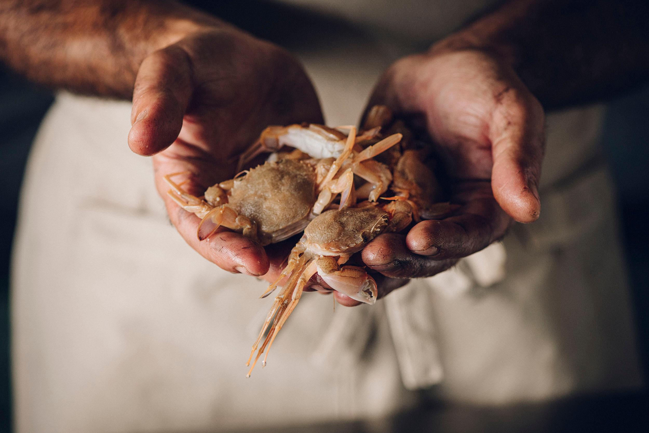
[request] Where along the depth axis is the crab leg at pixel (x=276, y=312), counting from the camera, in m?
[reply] 0.273 m
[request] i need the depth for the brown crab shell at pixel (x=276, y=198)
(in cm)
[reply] 29.4 cm
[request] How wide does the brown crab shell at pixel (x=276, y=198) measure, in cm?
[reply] 4.0 cm
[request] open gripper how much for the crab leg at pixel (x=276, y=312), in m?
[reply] 0.005 m
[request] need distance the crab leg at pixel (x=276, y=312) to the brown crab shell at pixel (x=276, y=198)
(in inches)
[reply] 2.2 in
